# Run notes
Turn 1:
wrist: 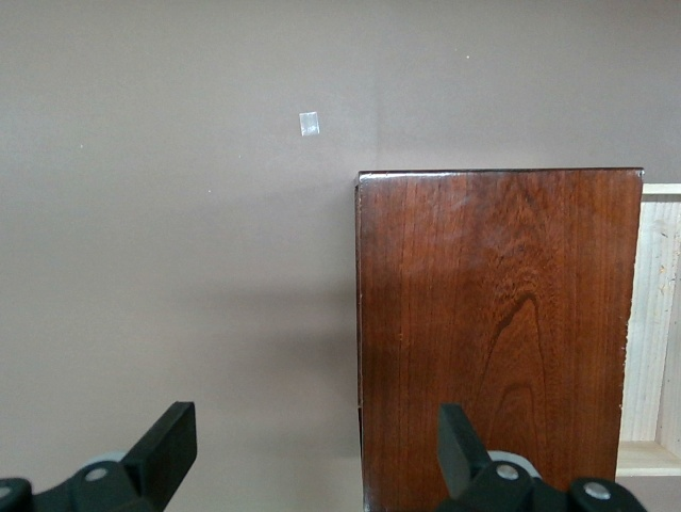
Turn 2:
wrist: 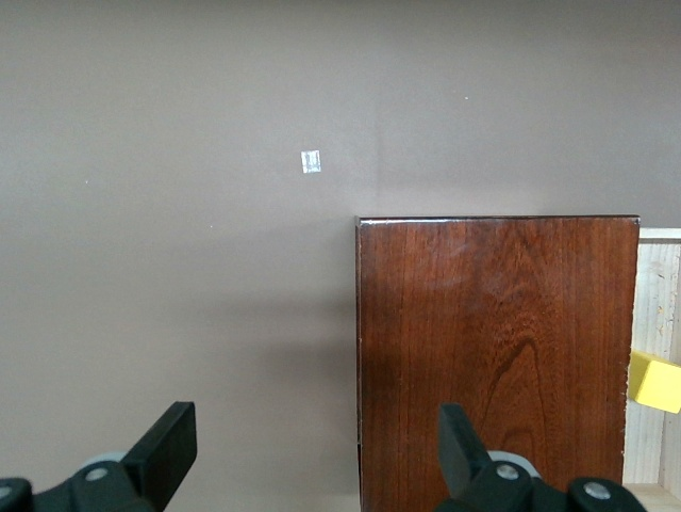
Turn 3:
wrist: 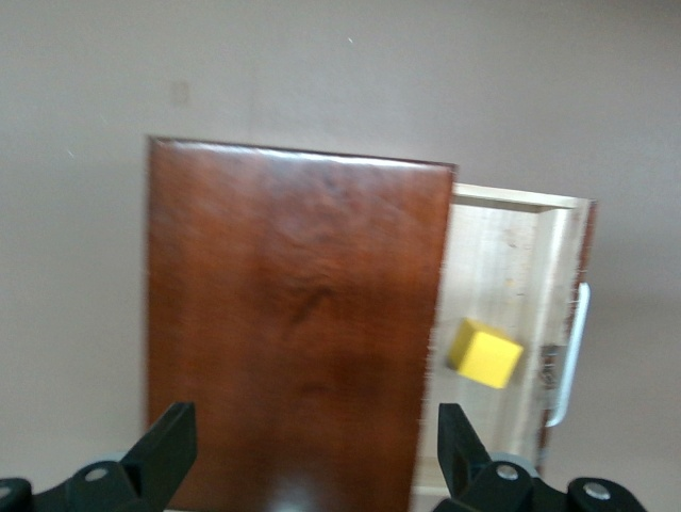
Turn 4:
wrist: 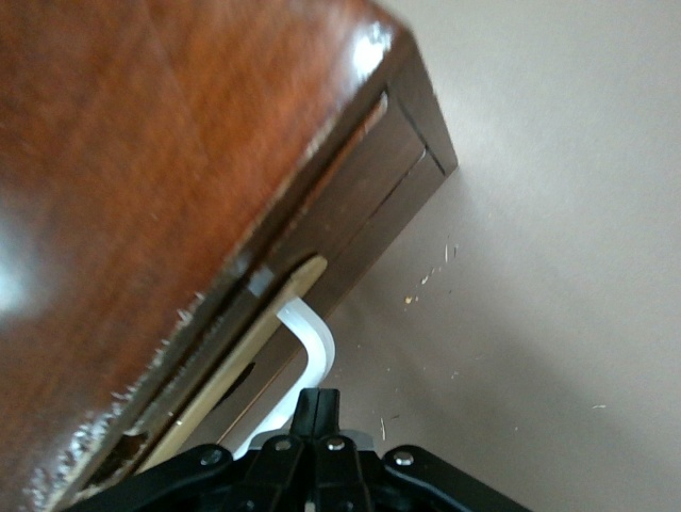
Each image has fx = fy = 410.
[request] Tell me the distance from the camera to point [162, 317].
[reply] 4.4 inches
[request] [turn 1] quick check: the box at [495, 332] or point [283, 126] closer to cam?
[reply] the box at [495, 332]
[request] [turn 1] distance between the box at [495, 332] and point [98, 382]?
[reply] 22.3 inches
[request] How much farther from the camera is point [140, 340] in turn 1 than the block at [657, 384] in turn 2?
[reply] 6.7 inches
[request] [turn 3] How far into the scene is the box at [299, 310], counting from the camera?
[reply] 14.1 inches
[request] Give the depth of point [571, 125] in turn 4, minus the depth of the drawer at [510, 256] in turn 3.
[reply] -7.2 inches
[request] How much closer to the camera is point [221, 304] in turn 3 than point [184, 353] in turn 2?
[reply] 9.4 inches
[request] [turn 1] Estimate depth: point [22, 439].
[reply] 24.4 inches
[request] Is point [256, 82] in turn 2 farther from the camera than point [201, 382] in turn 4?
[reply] yes
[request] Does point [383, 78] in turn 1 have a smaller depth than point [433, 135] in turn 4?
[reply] no
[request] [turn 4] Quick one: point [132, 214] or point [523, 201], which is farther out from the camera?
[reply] point [523, 201]
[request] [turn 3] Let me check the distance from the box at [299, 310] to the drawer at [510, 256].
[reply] 9.4 inches
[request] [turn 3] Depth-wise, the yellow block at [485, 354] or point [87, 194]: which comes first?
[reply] the yellow block at [485, 354]
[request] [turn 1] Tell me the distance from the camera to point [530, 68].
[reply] 21.6 inches
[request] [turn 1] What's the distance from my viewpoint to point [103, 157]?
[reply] 22.1 inches
